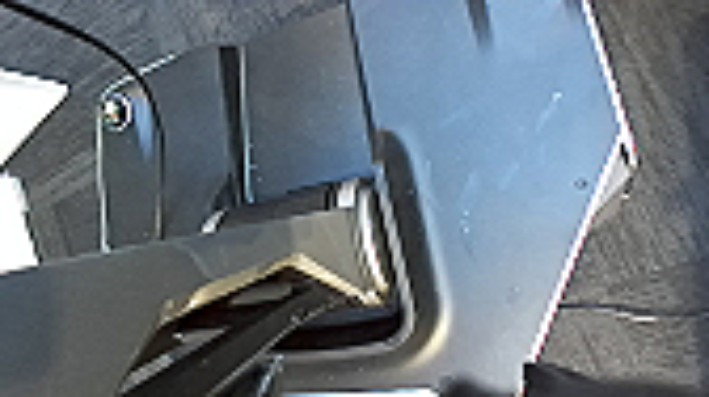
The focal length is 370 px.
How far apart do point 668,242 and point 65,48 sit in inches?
53.01

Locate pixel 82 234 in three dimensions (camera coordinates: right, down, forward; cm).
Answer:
(-65.4, 8.1, 91.4)

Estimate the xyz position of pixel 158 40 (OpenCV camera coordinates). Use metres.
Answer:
(-0.430, -0.374, 0.847)

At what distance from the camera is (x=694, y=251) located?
1.862 feet

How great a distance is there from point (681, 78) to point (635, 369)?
465 millimetres

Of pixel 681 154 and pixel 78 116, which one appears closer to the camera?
pixel 681 154

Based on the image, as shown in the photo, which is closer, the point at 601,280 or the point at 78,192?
the point at 601,280

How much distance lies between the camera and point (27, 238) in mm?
975

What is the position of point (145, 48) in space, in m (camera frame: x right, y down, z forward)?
(-0.465, -0.359, 0.857)

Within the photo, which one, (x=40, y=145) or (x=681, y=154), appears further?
(x=40, y=145)

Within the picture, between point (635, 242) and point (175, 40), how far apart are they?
38.86 inches

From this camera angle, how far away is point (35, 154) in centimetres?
96.1

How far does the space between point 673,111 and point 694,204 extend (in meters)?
0.150

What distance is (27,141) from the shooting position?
3.177 feet

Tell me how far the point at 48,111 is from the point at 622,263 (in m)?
1.271

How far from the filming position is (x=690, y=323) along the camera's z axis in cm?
56.1

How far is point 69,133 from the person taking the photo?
3.030 ft

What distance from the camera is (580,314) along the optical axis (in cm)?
59.3

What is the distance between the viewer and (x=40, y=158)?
956mm

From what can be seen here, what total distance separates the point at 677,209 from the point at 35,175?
1.394m

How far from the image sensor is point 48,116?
936 mm
